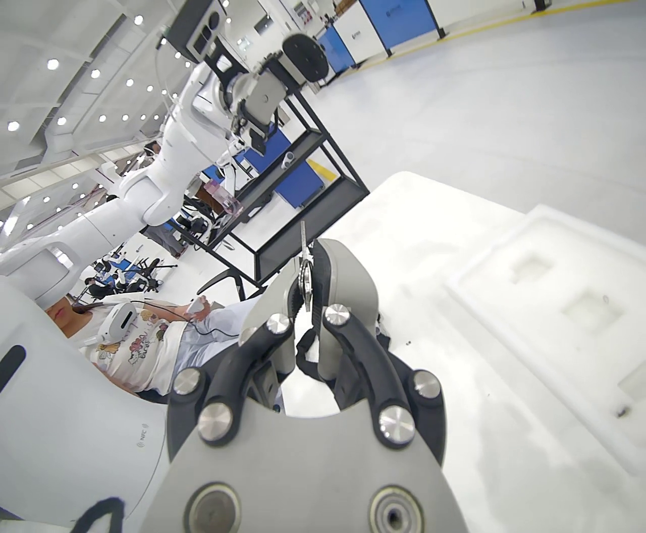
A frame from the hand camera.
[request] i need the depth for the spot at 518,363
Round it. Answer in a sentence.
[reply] Measured from the camera, the spot at 518,363 is 31 centimetres away.
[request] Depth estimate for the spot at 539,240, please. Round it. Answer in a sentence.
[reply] Looking through the camera, the spot at 539,240 is about 35 centimetres away.
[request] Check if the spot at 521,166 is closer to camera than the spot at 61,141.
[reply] yes
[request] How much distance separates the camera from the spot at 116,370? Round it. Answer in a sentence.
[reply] From where the picture was taken, the spot at 116,370 is about 75 centimetres away.
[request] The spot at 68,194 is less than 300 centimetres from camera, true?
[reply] no
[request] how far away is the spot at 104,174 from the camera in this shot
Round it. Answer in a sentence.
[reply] The photo places the spot at 104,174 at a depth of 505 centimetres.
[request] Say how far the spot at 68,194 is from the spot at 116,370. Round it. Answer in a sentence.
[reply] The vector from the spot at 68,194 to the spot at 116,370 has a length of 672 centimetres.
